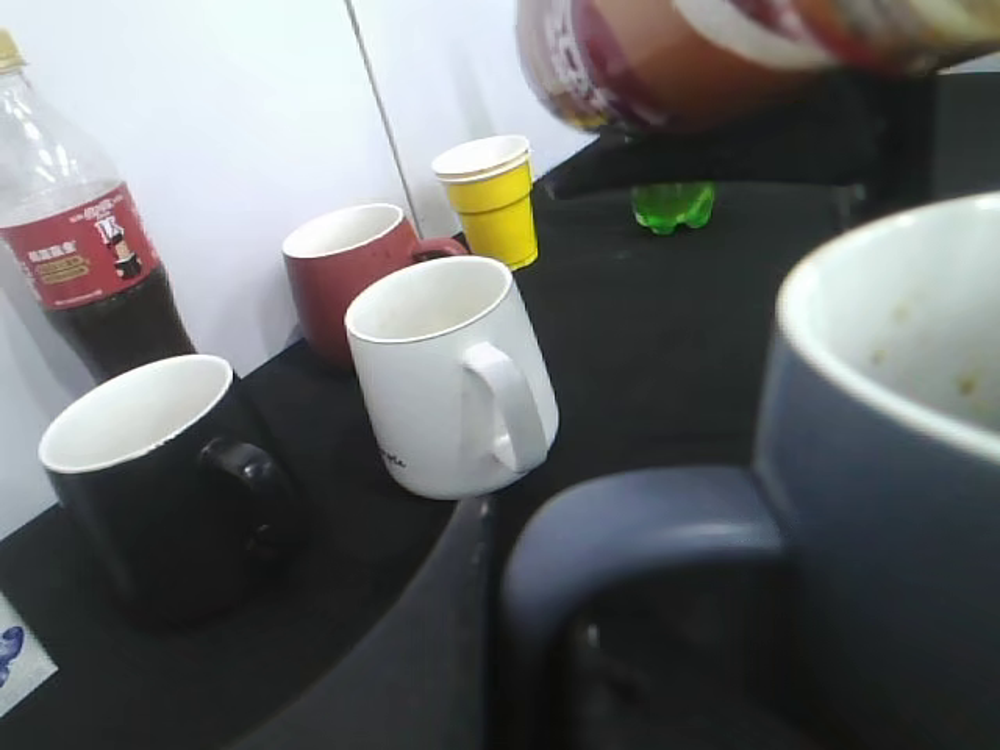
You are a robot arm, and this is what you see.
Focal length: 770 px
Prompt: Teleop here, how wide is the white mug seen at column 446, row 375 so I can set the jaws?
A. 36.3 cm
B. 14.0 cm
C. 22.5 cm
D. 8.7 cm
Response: D

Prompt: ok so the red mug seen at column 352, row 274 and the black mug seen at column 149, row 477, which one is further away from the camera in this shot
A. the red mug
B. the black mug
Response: A

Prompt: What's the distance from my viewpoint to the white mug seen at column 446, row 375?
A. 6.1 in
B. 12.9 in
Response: B

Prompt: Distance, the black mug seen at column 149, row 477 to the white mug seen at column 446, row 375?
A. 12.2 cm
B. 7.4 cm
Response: A

